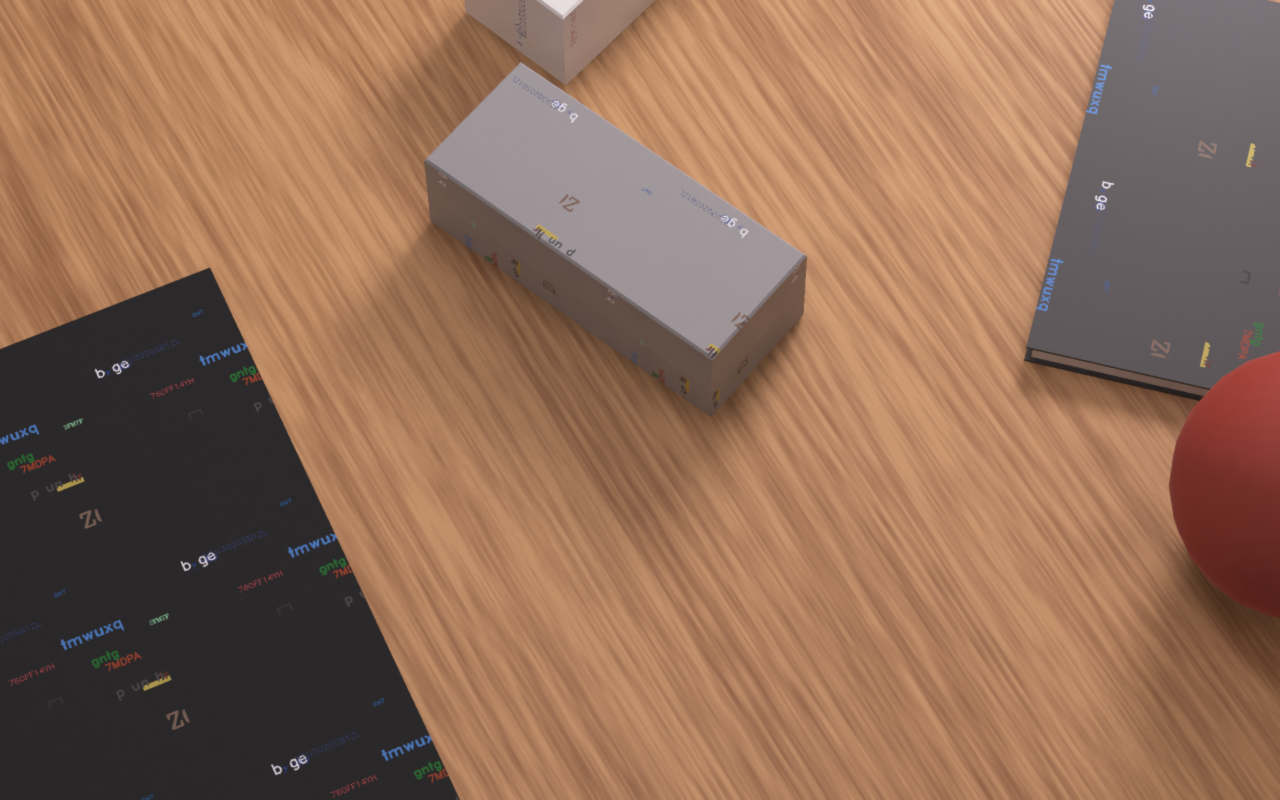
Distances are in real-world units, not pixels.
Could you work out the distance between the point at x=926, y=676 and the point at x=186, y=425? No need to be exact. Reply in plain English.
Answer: Straight line: 236 mm.
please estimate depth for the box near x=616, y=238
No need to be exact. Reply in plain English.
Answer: Close to 1179 mm.
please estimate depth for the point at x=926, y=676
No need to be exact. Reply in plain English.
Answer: The camera is 1148 mm from the point at x=926, y=676.
